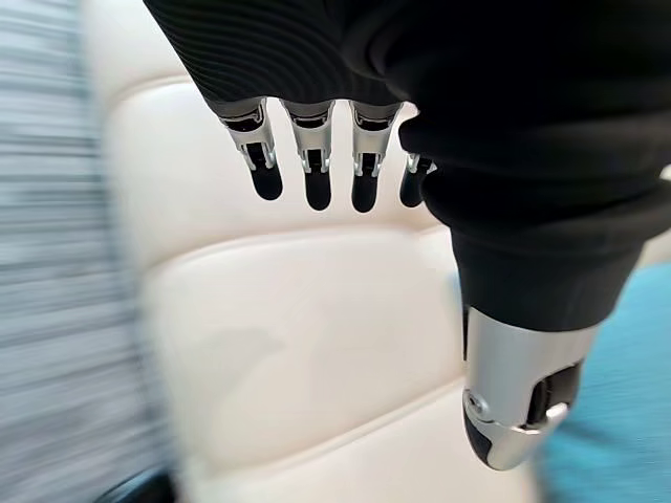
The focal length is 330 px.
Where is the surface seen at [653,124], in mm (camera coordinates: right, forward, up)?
(38, 40, 18)

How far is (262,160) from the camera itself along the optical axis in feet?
0.501

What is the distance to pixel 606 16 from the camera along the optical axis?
36 mm

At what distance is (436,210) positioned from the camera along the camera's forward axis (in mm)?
63

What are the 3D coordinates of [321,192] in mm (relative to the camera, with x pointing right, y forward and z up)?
(-12, 185, 44)

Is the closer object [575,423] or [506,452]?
[506,452]

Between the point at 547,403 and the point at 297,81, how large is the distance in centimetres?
9.0

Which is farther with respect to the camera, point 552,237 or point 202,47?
point 202,47

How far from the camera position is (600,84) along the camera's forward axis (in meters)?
0.041

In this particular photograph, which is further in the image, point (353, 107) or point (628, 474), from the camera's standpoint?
point (628, 474)

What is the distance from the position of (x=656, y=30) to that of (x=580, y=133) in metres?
0.013

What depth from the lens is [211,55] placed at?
7.1cm

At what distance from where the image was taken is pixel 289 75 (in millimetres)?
76

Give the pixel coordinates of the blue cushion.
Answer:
(619, 389)

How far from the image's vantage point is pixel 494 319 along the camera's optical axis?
6.4 centimetres

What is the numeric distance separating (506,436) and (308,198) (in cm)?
15.2

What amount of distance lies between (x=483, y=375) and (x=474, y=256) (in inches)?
1.09

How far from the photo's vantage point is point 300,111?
0.124m
